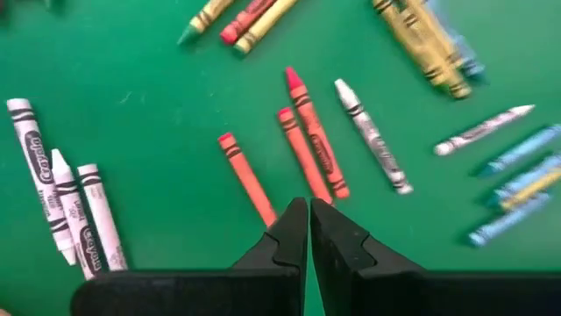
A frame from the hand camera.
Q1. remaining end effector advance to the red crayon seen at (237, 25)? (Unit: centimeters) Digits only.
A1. 9.1

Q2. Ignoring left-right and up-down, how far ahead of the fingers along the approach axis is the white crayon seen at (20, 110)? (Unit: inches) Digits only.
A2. 2.0

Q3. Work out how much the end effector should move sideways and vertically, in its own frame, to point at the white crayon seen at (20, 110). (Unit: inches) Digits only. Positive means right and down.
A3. (-5.8, -1.2)

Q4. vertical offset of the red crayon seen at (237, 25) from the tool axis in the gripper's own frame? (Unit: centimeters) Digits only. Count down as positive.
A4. -7.3

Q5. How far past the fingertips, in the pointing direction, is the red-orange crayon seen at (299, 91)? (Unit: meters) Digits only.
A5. 0.088

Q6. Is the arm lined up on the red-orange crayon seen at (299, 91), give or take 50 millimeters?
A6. Yep

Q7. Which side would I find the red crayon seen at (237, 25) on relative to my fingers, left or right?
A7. left

